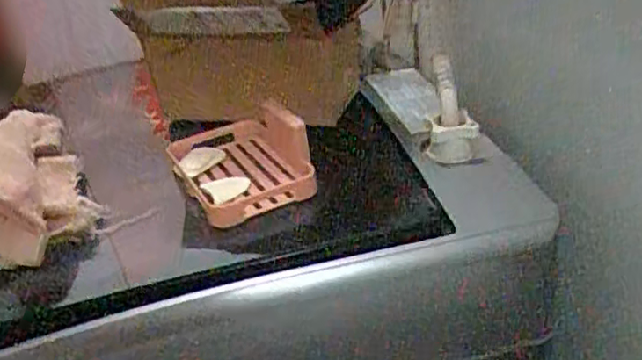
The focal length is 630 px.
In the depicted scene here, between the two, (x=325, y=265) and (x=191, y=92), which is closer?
(x=325, y=265)

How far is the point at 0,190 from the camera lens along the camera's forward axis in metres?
0.431

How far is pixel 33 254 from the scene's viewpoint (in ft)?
1.415

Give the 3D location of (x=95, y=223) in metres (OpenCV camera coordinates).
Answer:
(-0.165, 0.032, 0.460)

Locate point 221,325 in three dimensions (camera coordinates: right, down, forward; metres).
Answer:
(-0.064, 0.093, 0.404)

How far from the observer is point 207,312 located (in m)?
0.400

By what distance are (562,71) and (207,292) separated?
9.98 inches

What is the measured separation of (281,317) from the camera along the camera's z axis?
41.0cm

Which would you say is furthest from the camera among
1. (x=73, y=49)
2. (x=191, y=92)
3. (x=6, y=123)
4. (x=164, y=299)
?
(x=73, y=49)

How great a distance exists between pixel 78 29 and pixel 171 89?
0.486ft

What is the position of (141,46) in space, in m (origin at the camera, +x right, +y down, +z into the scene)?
(-0.169, -0.125, 0.592)

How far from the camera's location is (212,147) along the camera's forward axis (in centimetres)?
54.0

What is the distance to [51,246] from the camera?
1.425ft

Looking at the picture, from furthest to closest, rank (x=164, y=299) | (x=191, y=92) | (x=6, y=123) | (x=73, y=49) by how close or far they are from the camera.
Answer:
(x=73, y=49) → (x=191, y=92) → (x=6, y=123) → (x=164, y=299)

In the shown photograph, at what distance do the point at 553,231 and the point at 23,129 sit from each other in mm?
420

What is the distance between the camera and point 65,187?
48.1 cm

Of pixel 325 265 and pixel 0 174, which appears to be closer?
pixel 325 265

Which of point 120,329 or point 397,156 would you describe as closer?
point 120,329

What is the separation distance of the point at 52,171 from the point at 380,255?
0.267 meters

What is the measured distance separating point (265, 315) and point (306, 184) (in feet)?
0.327

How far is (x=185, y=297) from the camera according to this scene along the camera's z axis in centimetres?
39.5

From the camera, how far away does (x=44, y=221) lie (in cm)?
43.1
